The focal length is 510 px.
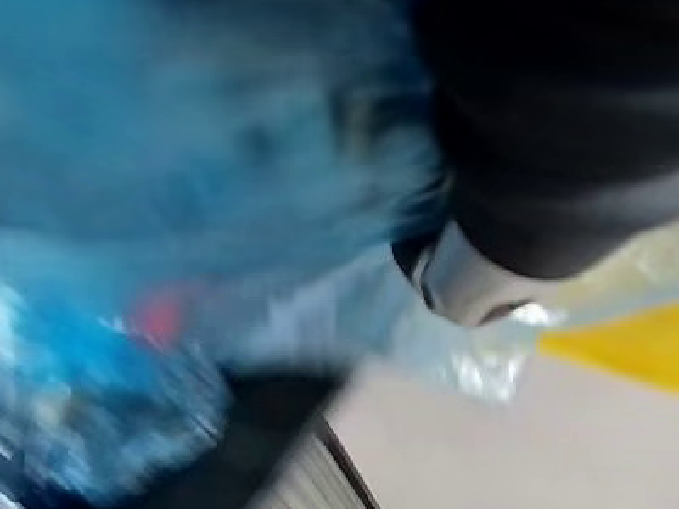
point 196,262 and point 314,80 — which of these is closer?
point 314,80

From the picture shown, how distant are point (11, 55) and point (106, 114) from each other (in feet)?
0.054

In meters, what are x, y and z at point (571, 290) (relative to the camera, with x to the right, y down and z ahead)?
(0.075, 0.012, 0.161)

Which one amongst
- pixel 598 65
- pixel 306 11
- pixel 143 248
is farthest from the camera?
pixel 143 248

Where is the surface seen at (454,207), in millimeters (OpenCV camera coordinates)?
(19, -8, 82)

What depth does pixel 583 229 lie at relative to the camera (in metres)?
0.063

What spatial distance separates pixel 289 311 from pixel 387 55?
83mm

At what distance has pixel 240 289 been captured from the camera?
136mm

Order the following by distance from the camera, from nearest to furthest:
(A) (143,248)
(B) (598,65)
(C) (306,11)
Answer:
1. (B) (598,65)
2. (C) (306,11)
3. (A) (143,248)

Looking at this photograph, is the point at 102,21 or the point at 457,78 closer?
the point at 457,78

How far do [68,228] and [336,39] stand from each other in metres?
0.076

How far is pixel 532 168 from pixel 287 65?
46 mm

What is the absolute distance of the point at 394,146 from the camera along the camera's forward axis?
0.313ft

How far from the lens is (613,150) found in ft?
0.175

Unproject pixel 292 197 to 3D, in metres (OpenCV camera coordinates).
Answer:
(-0.010, -0.012, 0.106)

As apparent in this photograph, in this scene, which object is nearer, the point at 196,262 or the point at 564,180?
the point at 564,180

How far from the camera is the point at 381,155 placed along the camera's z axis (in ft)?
0.318

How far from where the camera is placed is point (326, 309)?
14.7 cm

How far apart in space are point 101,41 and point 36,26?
1.1 cm

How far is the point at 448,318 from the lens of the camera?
0.107 m

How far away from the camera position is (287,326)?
15.3 cm

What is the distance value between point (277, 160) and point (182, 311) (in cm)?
6.2

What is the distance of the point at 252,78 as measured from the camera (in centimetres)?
8.8
